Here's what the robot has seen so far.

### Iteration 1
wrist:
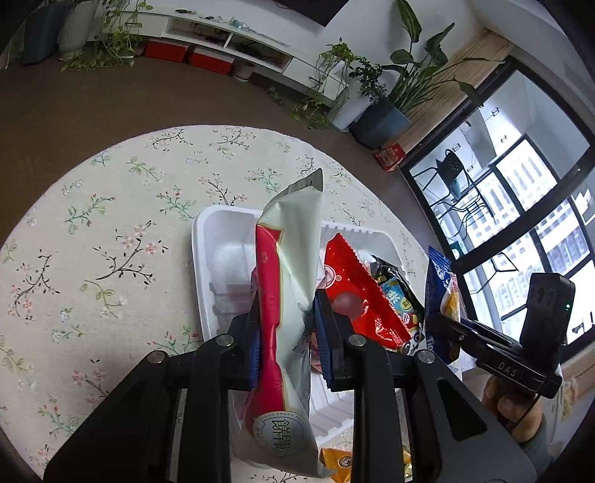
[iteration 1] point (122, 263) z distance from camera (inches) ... 6.0
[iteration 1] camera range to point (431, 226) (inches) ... 89.4

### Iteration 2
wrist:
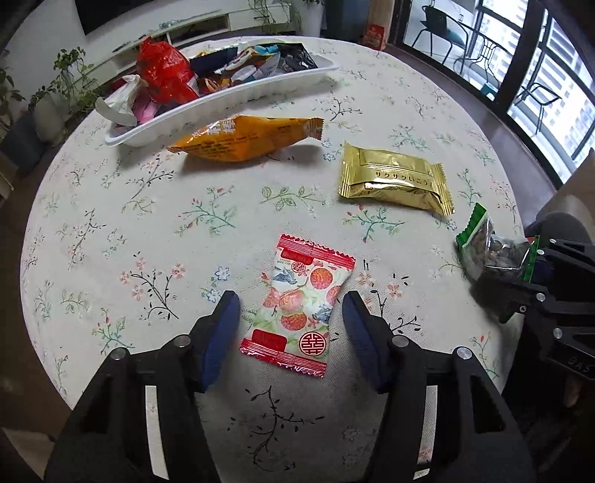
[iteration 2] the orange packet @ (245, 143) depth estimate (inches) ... 7.1
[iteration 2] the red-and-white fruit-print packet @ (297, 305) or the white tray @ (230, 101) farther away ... white tray

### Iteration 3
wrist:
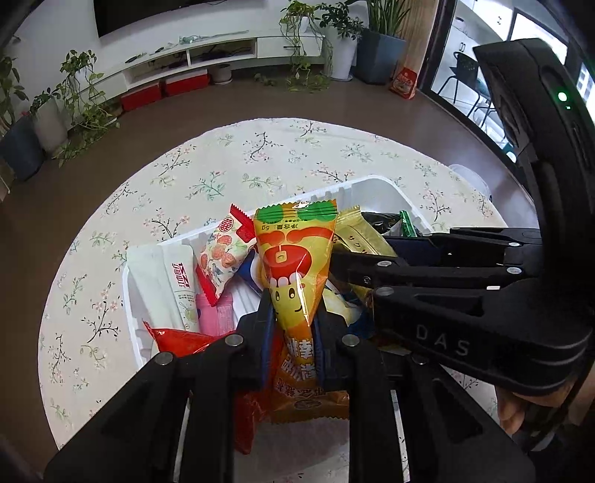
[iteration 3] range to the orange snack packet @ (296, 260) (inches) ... 4.1
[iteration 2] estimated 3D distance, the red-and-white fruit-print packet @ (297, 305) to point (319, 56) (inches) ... 12.5
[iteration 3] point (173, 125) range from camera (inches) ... 46.2
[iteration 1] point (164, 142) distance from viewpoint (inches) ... 8.8
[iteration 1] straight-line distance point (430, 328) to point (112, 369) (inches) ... 10.6
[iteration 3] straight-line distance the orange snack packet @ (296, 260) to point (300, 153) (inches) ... 7.5
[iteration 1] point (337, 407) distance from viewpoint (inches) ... 6.8
